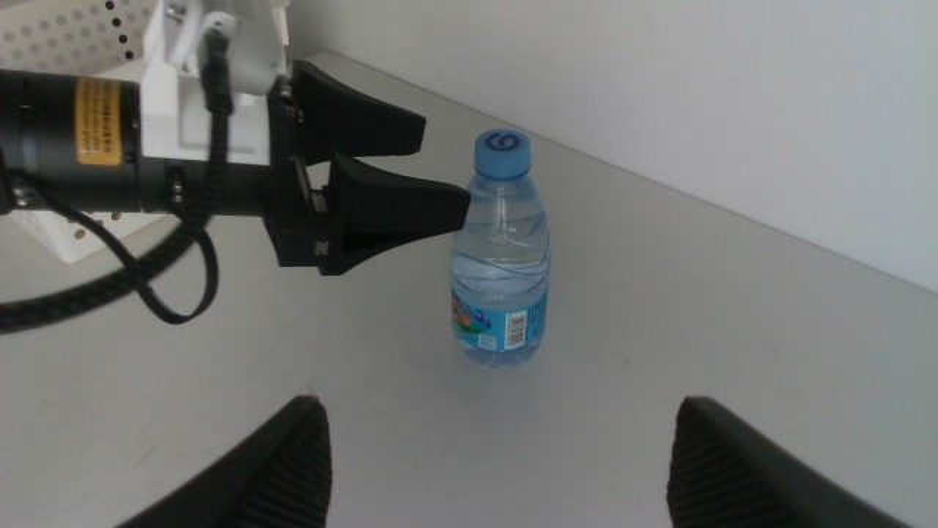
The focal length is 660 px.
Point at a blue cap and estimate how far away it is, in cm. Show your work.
Pixel: (503, 144)
Opposite edges: (475, 154), (529, 154)
Size in pixels = 529 - 475 = 54 px
Real size: about 3.0 cm
Depth = focal length * real size / size in pixels = 660 * 3.0 / 54 = 36.7 cm
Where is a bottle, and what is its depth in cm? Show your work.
Pixel: (500, 270)
Opposite edges: (452, 248), (548, 248)
Size in pixels = 548 - 452 = 96 px
Real size: about 5.8 cm
Depth = focal length * real size / size in pixels = 660 * 5.8 / 96 = 39.9 cm
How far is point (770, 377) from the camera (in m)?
0.464
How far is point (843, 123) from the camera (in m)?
0.490
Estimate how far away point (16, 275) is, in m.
0.534
